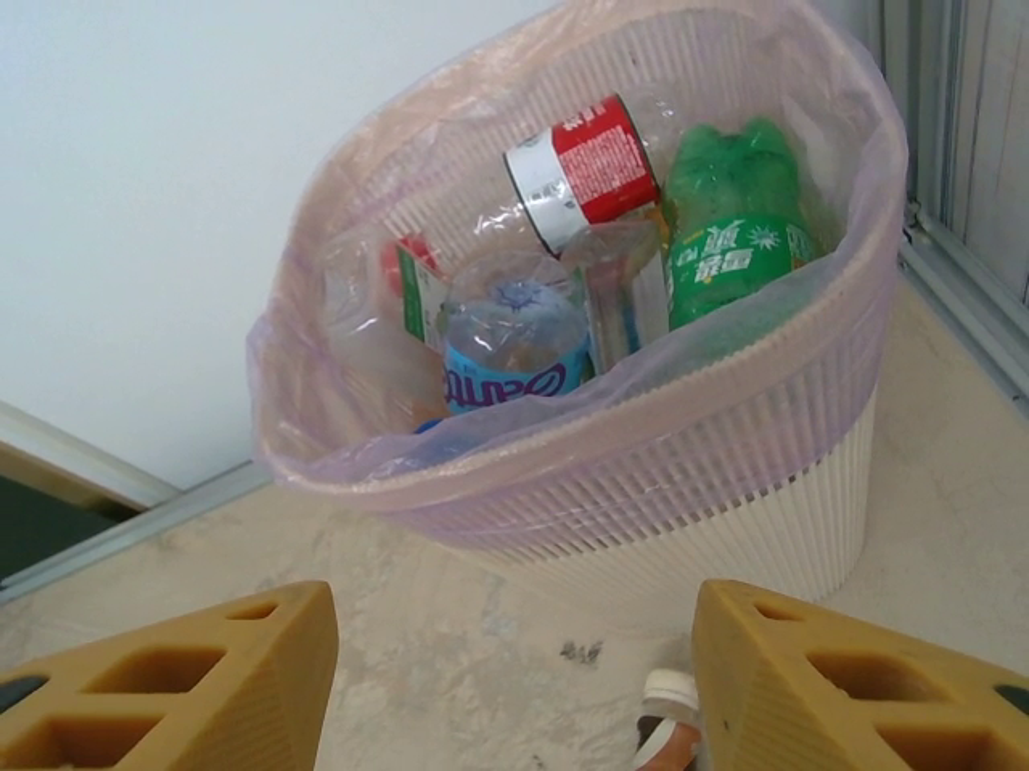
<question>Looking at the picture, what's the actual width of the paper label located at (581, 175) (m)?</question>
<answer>0.064 meters.</answer>
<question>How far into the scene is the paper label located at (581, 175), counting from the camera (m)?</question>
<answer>0.315 meters.</answer>
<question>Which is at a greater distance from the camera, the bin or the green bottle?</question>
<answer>The green bottle.</answer>
